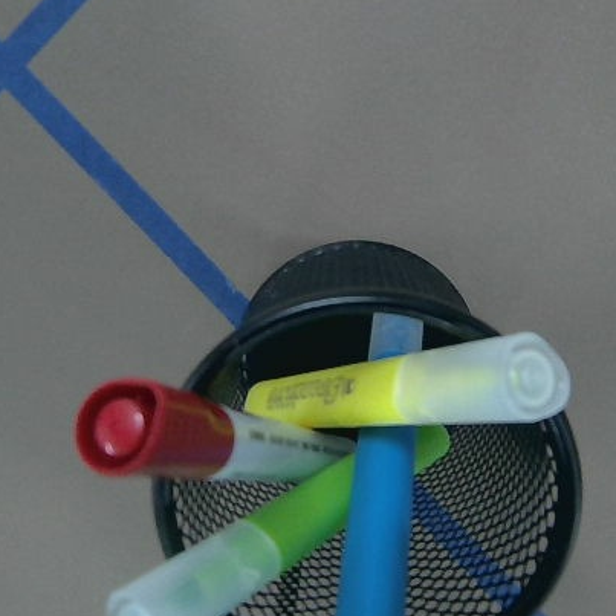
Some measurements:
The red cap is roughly 0.015m across.
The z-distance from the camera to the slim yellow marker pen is 0.124m.
